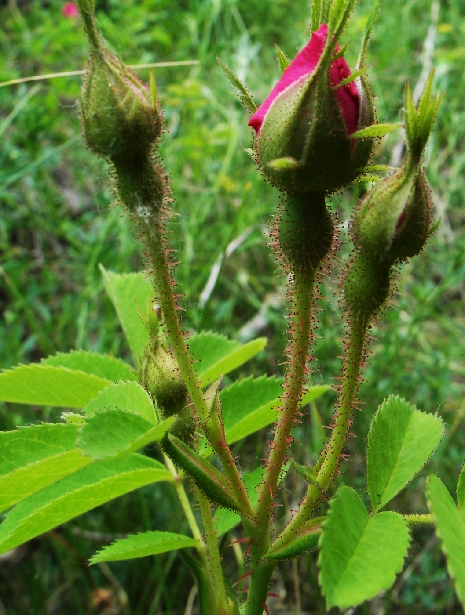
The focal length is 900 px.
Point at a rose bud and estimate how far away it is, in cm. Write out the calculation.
Position in the image: (400, 194)
Opposite edges: (382, 259), (432, 72)
Size in pixels = √((432 - 382)² + (259 - 72)²) = 194 px
True size ≈ 3.2 cm
Depth = focal length × true size / size in pixels = 900 × 3.2 / 194 = 14.8 cm
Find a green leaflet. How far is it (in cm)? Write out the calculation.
Position in the image: (359, 551)
Opposite edges: (346, 607), (364, 504)
Size in pixels = √((364 - 346)² + (607 - 504)²) = 105 px
True size ≈ 1.7 cm
Depth = focal length × true size / size in pixels = 900 × 1.7 / 105 = 14.6 cm
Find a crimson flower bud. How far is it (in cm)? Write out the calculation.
Position in the image: (314, 122)
Opposite edges: (302, 192), (326, 26)
Size in pixels = √((326 - 302)² + (192 - 26)²) = 168 px
True size ≈ 2.7 cm
Depth = focal length × true size / size in pixels = 900 × 2.7 / 168 = 14.5 cm
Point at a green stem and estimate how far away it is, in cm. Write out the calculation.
Position in the image: (180, 344)
Opposite edges: (136, 214), (247, 509)
Size in pixels = √((247 - 136)² + (509 - 214)²) = 315 px
True size ≈ 5.8 cm
Depth = focal length × true size / size in pixels = 900 × 5.8 / 315 = 16.6 cm
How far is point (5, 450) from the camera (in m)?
0.165
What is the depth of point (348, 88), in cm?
14.8
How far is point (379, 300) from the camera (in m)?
0.159
